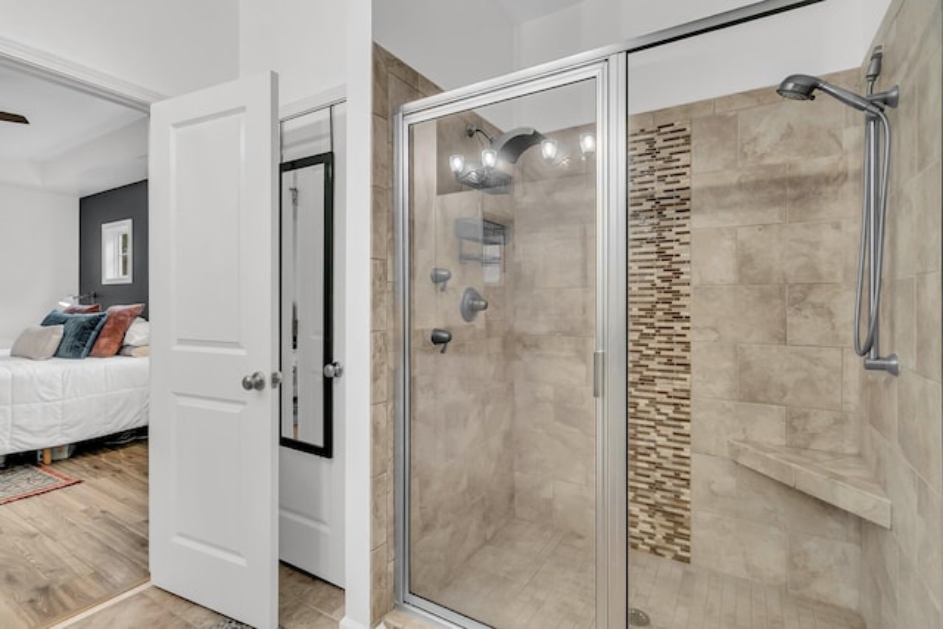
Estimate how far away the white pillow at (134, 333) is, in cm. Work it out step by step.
Edge pixels: (138, 316), (138, 347)
Real size ≈ 26.5 cm
Size in the image = 347 - 316 = 31 px
Focal length ≈ 500 px
Distance = focal length · real size / size in the image = 500 · 26.5 / 31 = 427.4 cm
